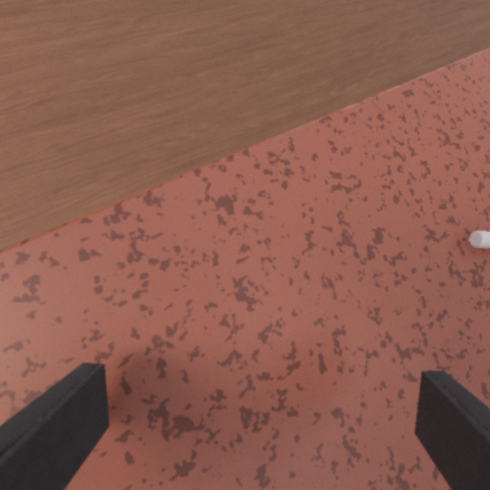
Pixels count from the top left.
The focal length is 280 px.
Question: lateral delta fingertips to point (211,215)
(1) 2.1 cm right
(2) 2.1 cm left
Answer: (2)

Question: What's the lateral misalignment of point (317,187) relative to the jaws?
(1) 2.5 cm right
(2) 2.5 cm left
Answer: (1)

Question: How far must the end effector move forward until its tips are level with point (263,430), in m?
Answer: 0.014 m

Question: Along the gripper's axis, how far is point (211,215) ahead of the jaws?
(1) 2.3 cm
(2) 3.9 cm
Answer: (2)

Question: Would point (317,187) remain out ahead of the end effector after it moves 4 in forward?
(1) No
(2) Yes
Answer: (1)

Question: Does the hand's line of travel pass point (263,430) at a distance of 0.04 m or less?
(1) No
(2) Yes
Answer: (2)

